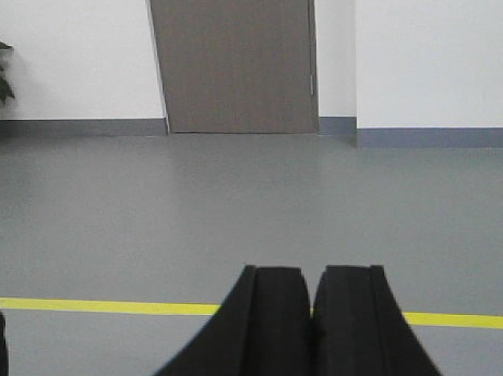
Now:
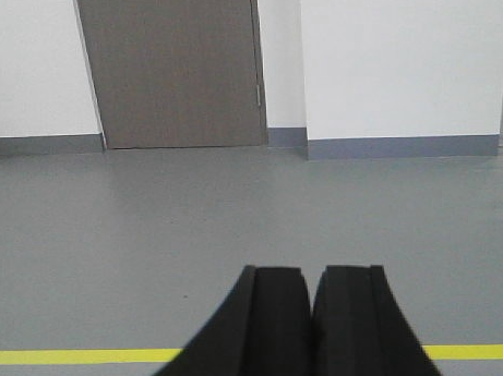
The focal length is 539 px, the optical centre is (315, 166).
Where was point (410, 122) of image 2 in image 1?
[458, 114]
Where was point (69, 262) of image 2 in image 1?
[139, 229]
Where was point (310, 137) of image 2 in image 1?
[359, 126]
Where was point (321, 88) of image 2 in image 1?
[372, 79]
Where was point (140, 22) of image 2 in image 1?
[204, 14]
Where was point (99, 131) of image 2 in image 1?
[163, 116]
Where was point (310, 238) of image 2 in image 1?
[357, 217]
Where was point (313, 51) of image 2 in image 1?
[366, 43]
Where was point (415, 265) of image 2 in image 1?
[457, 245]
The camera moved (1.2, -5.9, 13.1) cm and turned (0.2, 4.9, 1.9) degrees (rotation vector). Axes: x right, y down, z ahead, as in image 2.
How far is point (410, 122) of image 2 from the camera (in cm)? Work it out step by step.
In image 1: (458, 114)
Lens distortion: small
Without the rotation = (458, 114) rotated by (-0.2, -4.9, -1.9) degrees = (408, 113)
Disparity in y = 113 - 122 = -9 px, too small to triangulate
Depth by eye ≈ 264.6 cm
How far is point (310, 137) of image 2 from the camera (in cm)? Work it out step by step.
In image 1: (359, 126)
Lens distortion: small
Without the rotation = (359, 126) rotated by (-0.2, -4.9, -1.9) degrees = (311, 127)
Disparity in y = 127 - 137 = -10 px
Pixels from centre = 127 - 166 = -39 px
Depth = (focal length * move down - pixels from centre * move ahead) / disparity = (539 * (-5.9) - (-39) * 13.1) / (-10) = (-3180.1 - (-510.9)) / (-10) = -2669.2 / (-10) = 266.9 cm
